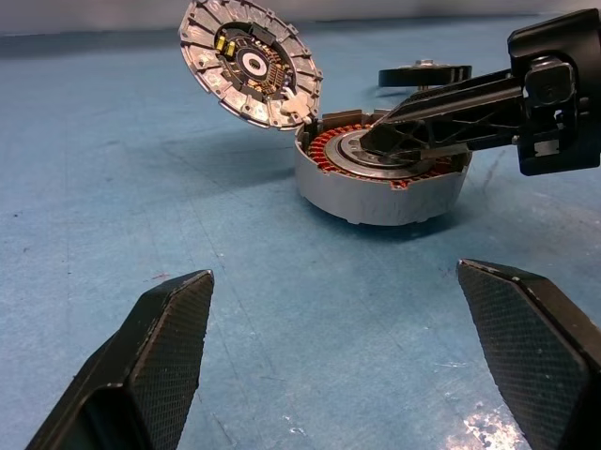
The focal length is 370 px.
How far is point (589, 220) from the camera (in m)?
0.214
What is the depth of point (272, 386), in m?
0.128
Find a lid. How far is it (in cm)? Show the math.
Pixel: (247, 56)
Edge pixels: (186, 15), (317, 109)
Apparent size = √((317 - 186)² + (109 - 15)²) = 161 px
Real size ≈ 8.8 cm
Distance from the camera = focal length · real size / apparent size = 370 · 8.8 / 161 = 20.2 cm
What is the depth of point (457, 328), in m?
0.150
